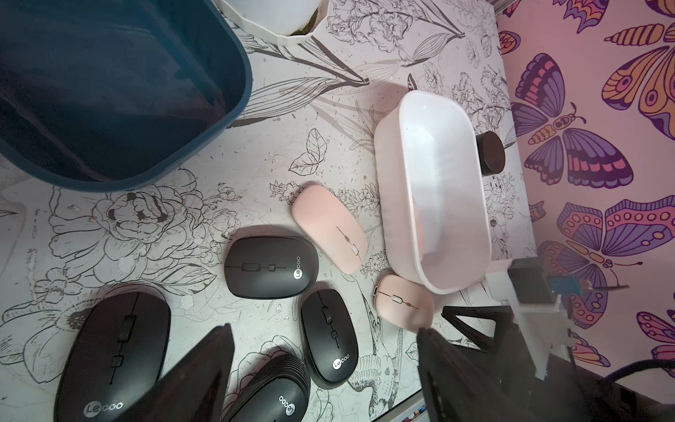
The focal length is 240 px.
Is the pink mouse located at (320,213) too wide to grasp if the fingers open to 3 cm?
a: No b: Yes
b

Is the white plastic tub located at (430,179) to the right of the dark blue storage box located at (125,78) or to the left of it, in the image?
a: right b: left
a

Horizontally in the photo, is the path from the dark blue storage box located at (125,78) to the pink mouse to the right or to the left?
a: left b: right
b

